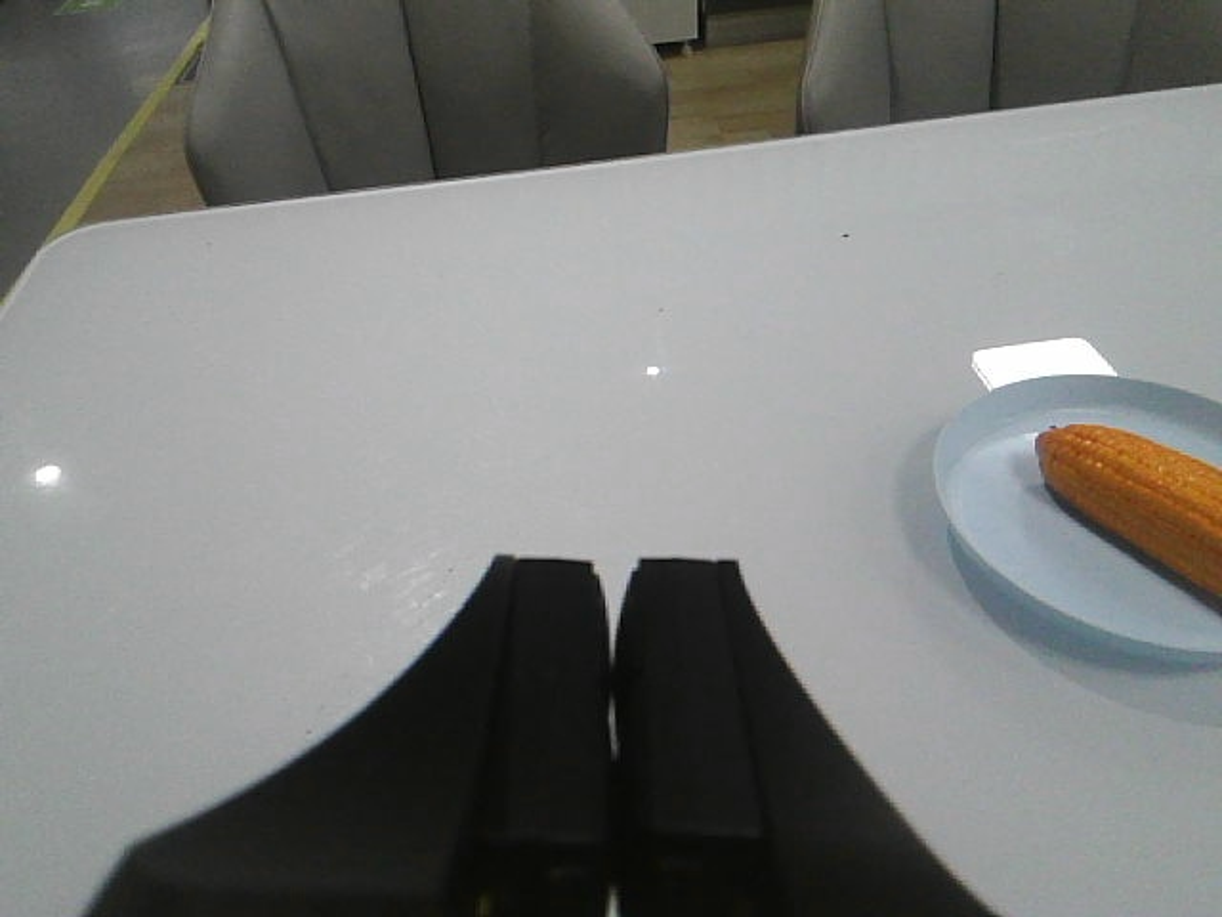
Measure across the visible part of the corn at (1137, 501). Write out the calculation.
True span ~ 4.6 cm
Edges: (1117, 535), (1170, 449)
Span in the image = sqrt((1170 - 1117)**2 + (535 - 449)**2) = 101 px
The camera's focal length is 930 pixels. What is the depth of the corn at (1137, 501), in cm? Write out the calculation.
Depth = focal length * true span / span in the image = 930 * 4.6 / 101 = 42.4 cm
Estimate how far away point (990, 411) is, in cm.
51.0
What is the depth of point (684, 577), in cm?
11.1
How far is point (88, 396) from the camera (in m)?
0.60
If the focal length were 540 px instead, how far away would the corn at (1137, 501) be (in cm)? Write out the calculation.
Depth = focal length * true span / span in the image = 540 * 4.6 / 101 = 24.6 cm
